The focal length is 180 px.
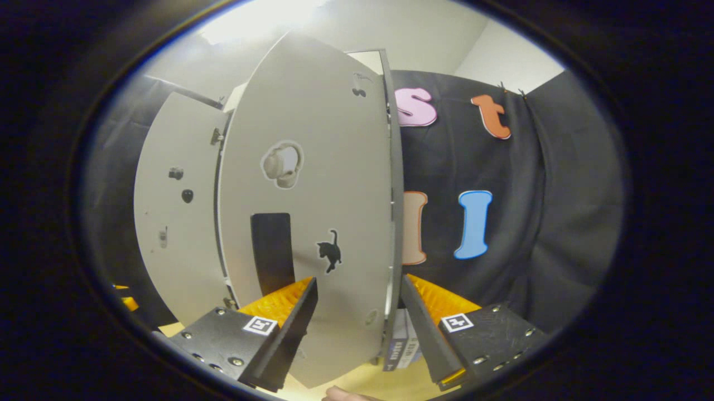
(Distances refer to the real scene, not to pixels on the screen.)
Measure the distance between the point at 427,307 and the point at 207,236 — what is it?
53.6 cm

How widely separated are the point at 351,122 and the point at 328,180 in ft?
0.36

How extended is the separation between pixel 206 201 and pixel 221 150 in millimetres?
184

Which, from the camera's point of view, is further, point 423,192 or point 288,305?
point 423,192

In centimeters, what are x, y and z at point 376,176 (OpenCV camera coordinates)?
(2.8, -4.9, 27.3)

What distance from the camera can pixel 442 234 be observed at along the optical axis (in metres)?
0.63

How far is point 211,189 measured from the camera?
379 millimetres

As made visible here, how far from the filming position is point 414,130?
2.049 ft

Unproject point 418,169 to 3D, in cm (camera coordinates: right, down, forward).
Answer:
(22.7, -15.2, 63.1)

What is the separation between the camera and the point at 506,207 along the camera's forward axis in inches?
22.60

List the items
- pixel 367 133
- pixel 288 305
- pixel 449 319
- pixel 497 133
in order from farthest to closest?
1. pixel 497 133
2. pixel 367 133
3. pixel 288 305
4. pixel 449 319

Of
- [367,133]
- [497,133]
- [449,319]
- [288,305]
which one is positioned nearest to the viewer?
[449,319]

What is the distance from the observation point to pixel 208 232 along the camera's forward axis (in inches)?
14.43

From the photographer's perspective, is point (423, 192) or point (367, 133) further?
point (423, 192)

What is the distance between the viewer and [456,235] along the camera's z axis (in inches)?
24.42

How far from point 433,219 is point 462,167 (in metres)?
0.27

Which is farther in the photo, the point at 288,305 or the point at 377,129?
the point at 377,129

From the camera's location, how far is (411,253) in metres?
0.64

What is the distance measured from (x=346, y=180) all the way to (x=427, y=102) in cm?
67.8

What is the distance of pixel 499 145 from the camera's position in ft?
1.85

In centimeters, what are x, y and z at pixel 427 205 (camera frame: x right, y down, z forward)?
(25.9, 0.5, 63.1)

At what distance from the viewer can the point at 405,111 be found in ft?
2.06

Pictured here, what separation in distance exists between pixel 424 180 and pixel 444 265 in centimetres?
40.2
